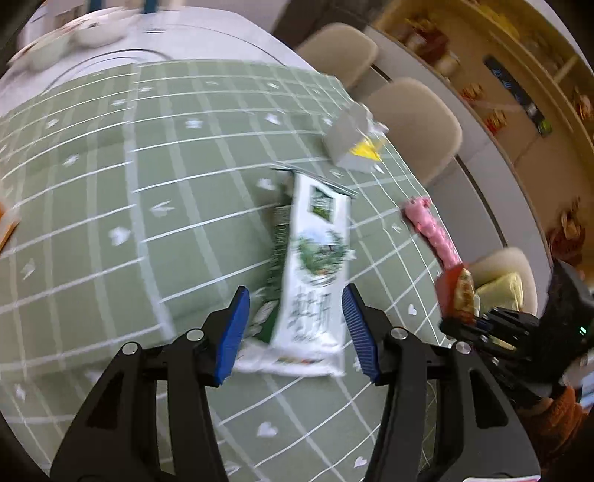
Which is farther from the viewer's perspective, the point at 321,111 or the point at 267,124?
the point at 321,111

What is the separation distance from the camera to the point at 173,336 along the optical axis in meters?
0.125

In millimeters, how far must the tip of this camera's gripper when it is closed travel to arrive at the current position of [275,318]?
21

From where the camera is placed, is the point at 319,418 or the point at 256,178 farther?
the point at 256,178

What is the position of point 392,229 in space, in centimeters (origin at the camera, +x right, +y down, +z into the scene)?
(12.6, -1.0, 27.3)

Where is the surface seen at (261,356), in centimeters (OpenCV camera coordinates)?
(-2.1, 7.5, 12.8)

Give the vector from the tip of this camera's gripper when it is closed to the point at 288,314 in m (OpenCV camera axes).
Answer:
(-0.004, 0.015, 0.009)

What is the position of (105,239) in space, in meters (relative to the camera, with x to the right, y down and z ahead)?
(-0.142, 0.002, 0.127)

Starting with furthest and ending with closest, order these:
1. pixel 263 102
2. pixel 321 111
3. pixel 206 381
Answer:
1. pixel 321 111
2. pixel 263 102
3. pixel 206 381

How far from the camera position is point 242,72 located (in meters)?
0.295

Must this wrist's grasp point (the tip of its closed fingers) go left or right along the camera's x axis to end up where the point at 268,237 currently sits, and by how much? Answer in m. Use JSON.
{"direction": "left", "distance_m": 0.022}

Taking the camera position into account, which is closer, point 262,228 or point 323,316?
point 323,316

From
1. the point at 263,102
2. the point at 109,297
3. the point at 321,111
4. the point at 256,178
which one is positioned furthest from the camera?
the point at 321,111

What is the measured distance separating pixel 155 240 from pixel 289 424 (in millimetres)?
173

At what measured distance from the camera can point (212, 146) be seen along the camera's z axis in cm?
20.6

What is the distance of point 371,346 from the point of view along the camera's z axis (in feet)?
0.234

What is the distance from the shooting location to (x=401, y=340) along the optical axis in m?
0.069

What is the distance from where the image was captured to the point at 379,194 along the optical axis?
0.293 m

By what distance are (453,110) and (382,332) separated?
41.66 inches

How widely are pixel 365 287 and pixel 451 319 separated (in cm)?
9.2

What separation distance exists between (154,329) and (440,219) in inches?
17.47

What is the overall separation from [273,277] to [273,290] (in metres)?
0.012

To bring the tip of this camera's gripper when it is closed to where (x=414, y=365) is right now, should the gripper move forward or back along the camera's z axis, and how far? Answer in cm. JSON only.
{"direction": "back", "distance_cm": 7.4}

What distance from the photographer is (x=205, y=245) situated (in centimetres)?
16.4

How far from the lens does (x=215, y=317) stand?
0.089 meters

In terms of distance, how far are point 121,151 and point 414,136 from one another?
35.00 inches

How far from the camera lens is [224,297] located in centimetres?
15.4
